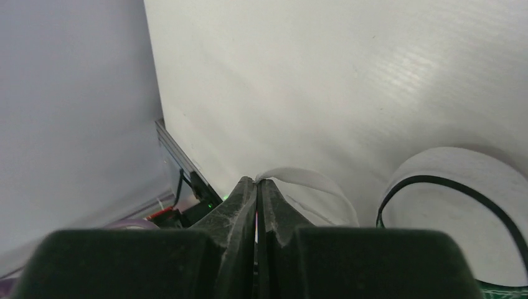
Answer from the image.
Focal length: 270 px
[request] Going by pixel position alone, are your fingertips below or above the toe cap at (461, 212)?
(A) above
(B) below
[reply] (A)
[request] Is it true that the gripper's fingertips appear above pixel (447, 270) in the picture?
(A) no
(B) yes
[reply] (B)
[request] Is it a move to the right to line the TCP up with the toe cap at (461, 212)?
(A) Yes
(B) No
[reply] (A)
